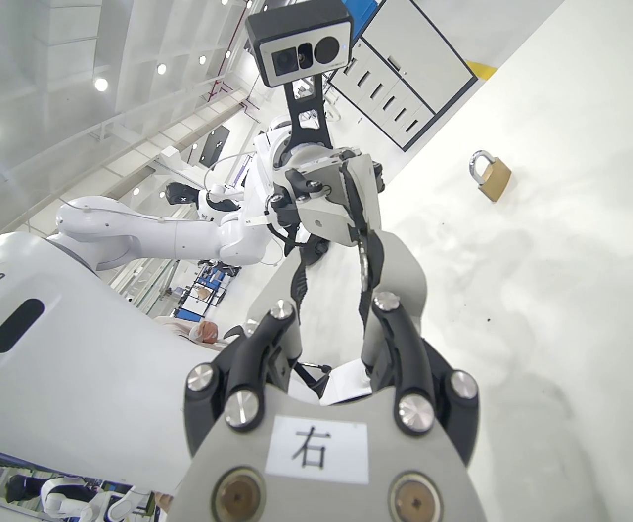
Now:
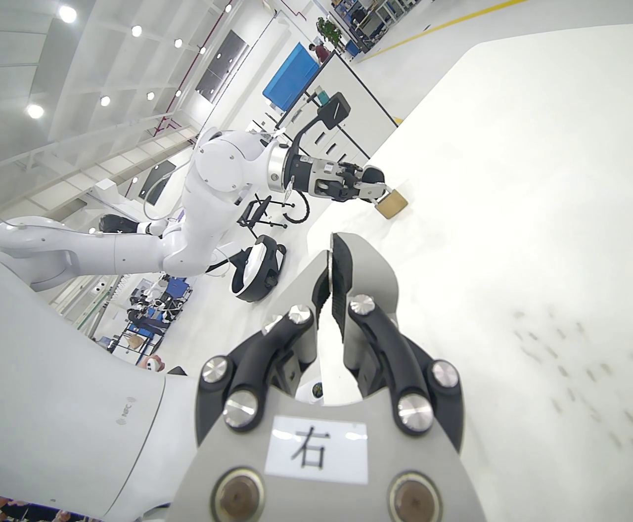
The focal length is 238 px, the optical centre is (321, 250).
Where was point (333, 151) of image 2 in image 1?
[391, 106]
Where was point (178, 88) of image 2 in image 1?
[227, 49]
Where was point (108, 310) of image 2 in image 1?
[180, 264]
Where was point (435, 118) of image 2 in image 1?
[557, 57]
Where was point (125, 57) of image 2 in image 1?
[176, 20]
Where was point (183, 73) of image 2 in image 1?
[231, 32]
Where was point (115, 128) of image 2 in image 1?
[173, 96]
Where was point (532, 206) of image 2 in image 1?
out of view
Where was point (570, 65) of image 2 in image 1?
out of view
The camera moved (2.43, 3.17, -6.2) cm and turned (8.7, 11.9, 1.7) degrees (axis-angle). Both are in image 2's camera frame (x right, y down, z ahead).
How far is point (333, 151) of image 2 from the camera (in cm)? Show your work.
Same point in image 1: (391, 106)
Lens distortion: small
Without the rotation = (391, 106) rotated by (-8.7, -11.9, -1.7) degrees = (333, 154)
Shift in y = 154 − 151 = 3 px, too small to triangulate
Depth ≈ 197.4 cm
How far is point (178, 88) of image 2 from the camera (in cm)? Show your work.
Same point in image 1: (227, 49)
Lens distortion: too large to triangulate
Depth ≈ 511.2 cm
